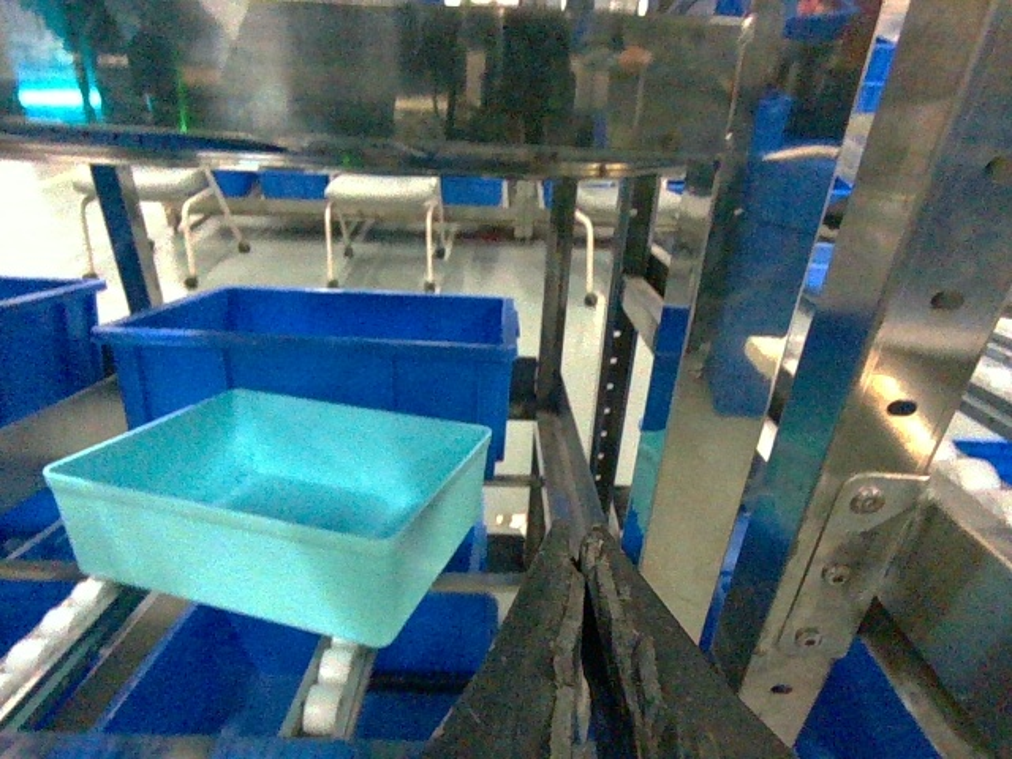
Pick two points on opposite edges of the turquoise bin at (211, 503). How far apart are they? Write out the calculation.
Actual size: about 35.4 cm
Opposite edges: (47, 478), (461, 541)
Size in the image = sqrt((461 - 47)^2 + (541 - 478)^2) = 419 px
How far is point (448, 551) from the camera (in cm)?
59.1
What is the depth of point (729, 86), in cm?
18.0
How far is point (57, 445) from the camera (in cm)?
81.0
